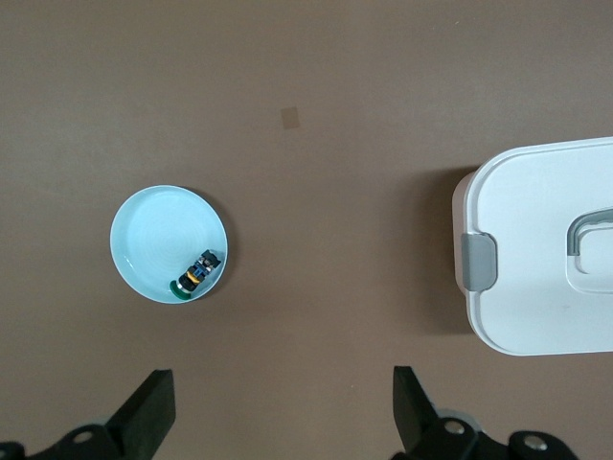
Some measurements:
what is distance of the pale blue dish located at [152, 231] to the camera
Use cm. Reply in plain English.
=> In this image, the depth of the pale blue dish located at [152, 231] is roughly 58.3 cm.
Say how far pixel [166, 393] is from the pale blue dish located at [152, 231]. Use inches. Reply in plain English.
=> In the real scene, pixel [166, 393] and the pale blue dish located at [152, 231] are separated by 19.1 in, point to point.
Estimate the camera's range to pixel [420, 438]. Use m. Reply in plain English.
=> Pixel [420, 438] appears at a camera distance of 0.110 m.
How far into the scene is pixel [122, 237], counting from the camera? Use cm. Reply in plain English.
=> Pixel [122, 237] sits 58.3 cm from the camera.
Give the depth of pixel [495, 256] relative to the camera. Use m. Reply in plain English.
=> The depth of pixel [495, 256] is 0.404 m.
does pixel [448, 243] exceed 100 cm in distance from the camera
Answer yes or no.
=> no
